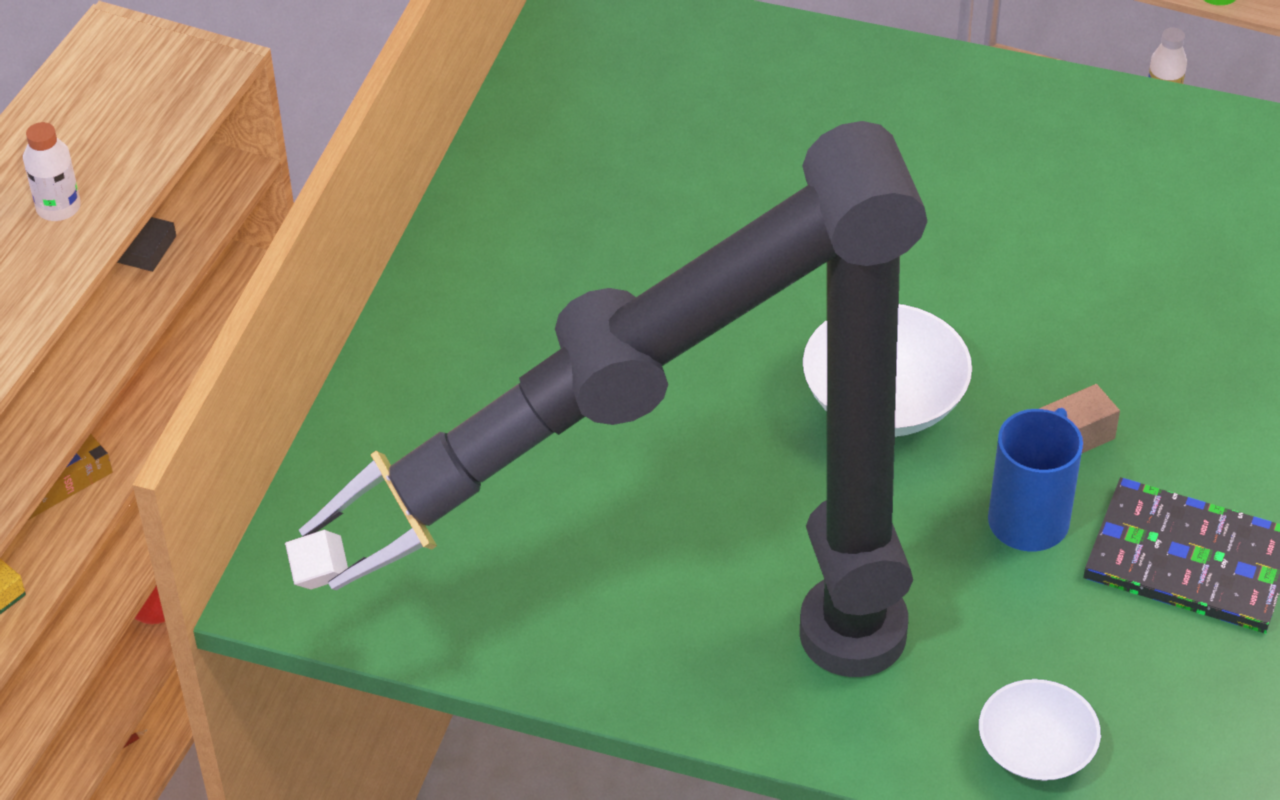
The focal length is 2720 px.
[INFO] the book near 1188,555 depth estimate: 8.2 feet
[INFO] the cube near 316,559 distance from viewpoint: 7.2 feet
[INFO] depth reading for the mug near 1035,479: 8.1 feet
[INFO] camera range to the bowl near 1039,729: 7.9 feet
[INFO] distance the mug near 1035,479 to the cube near 316,559: 2.2 feet
[INFO] Euclidean the book near 1188,555–the bowl near 1039,729: 0.8 feet
[INFO] the spot at 482,489 range from camera: 8.5 feet
[INFO] farther from lens, the spot at 621,777 or the spot at 666,303: The spot at 621,777
